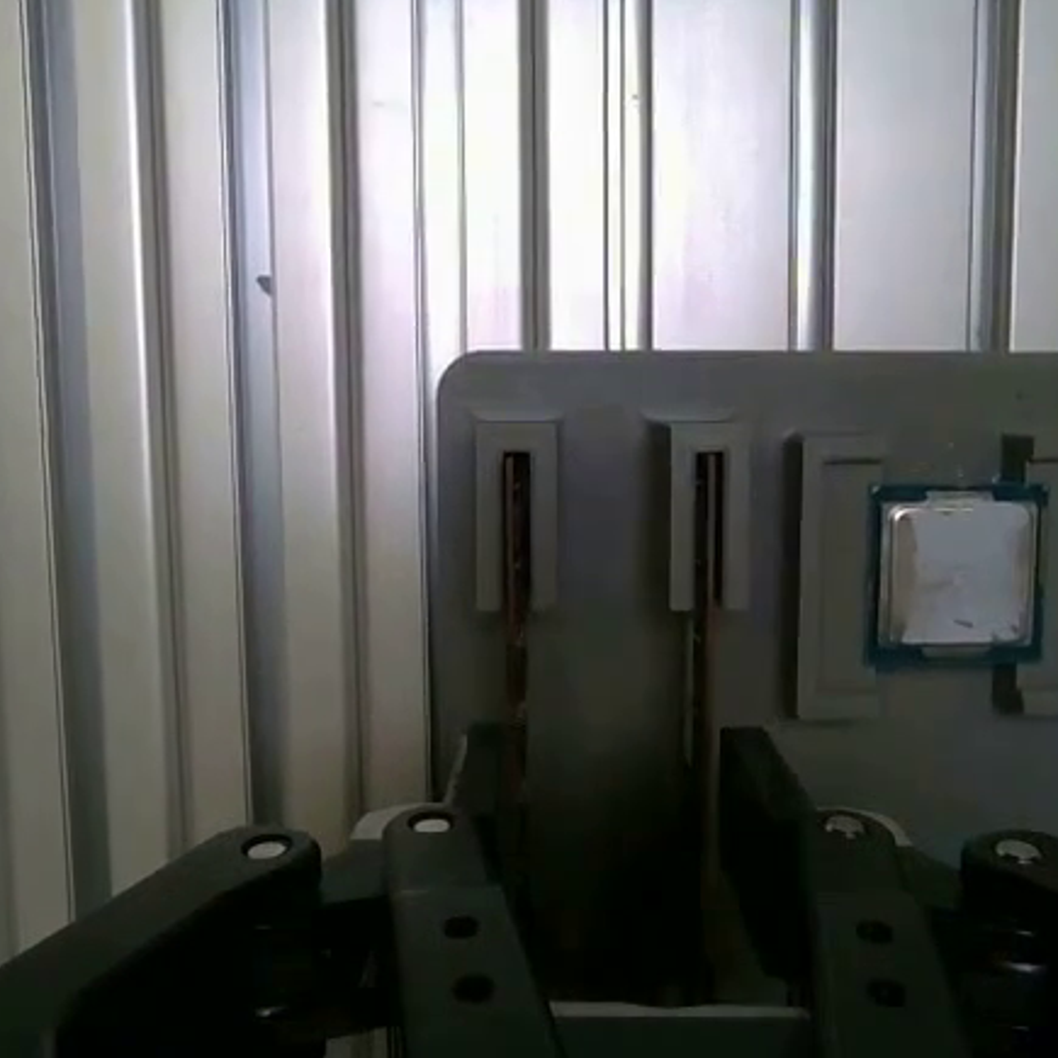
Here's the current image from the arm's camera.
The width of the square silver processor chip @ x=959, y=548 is 33mm.
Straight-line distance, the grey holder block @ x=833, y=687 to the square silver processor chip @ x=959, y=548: 37mm.
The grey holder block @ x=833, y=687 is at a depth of 196mm.
